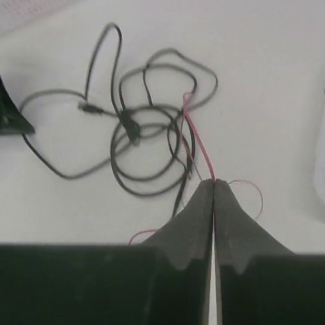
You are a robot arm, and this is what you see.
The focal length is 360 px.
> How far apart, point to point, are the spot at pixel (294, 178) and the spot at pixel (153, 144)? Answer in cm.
23.8 cm
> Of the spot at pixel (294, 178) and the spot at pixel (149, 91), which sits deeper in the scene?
the spot at pixel (149, 91)
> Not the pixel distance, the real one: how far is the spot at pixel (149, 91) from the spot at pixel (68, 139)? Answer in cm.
16.6 cm
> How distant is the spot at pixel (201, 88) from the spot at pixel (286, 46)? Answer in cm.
17.8 cm
